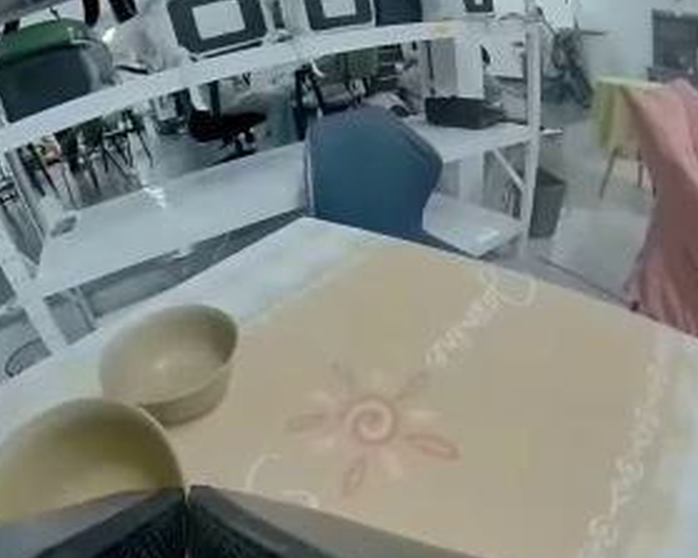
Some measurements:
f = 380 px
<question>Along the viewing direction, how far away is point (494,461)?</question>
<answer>The depth is 239 mm.</answer>
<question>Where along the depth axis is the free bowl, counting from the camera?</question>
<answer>I'd say 300 mm.</answer>
